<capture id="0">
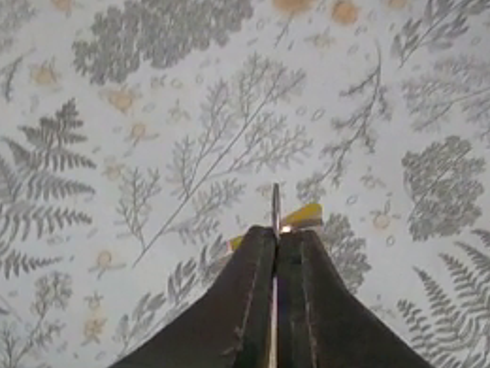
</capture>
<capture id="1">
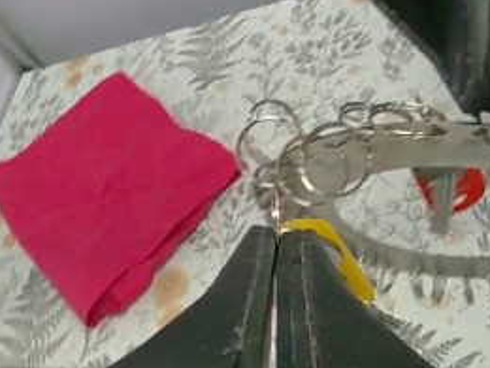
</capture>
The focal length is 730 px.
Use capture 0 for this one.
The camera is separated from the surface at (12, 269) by 45.5 cm.
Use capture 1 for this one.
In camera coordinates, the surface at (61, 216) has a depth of 80.8 cm.
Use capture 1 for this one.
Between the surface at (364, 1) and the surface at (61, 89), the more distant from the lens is the surface at (61, 89).
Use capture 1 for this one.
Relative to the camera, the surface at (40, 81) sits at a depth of 102.9 cm.
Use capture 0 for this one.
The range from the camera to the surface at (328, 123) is 47.6 cm.
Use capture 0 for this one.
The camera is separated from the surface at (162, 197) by 46.5 cm.
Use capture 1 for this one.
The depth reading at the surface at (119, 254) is 72.6 cm.
